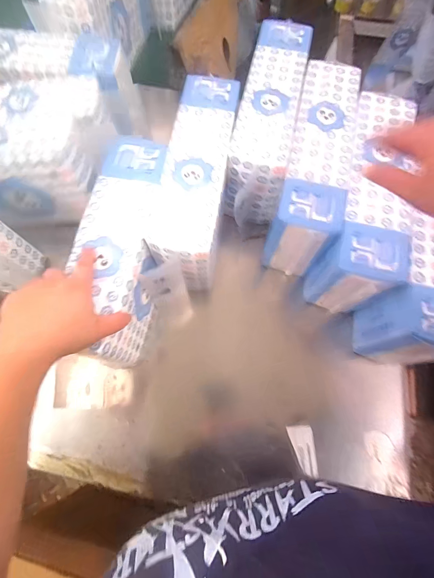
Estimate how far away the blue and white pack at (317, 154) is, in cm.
50.0
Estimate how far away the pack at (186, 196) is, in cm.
47.6
